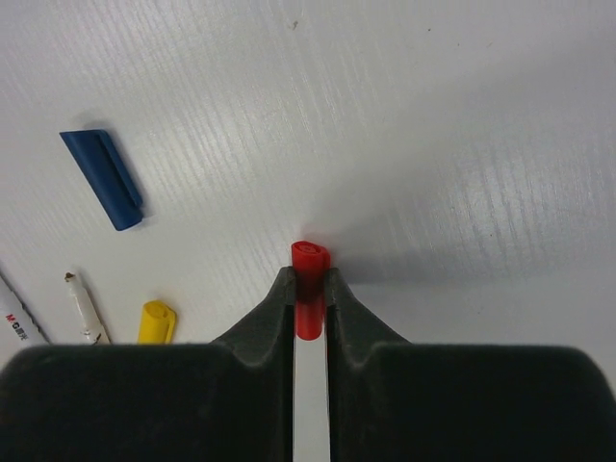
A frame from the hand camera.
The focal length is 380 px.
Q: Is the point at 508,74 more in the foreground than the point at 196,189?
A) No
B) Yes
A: B
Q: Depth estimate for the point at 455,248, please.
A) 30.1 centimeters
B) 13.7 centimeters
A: B
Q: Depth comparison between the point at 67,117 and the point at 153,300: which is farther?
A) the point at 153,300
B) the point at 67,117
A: A
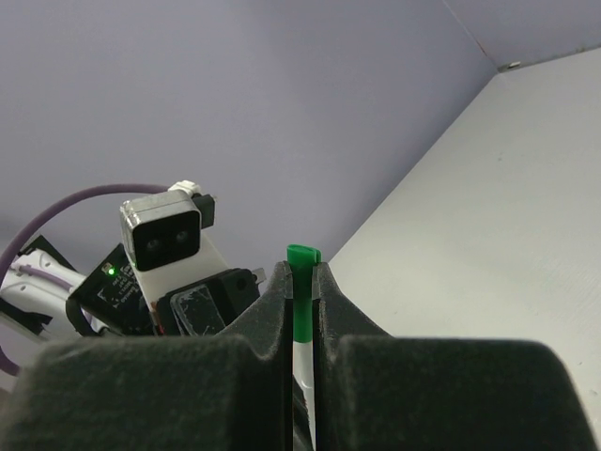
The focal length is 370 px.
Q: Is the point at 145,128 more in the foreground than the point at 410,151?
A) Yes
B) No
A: A
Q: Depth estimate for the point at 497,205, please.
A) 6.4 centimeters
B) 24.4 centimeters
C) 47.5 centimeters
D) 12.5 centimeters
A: C
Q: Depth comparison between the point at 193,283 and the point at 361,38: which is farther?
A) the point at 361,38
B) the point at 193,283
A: A
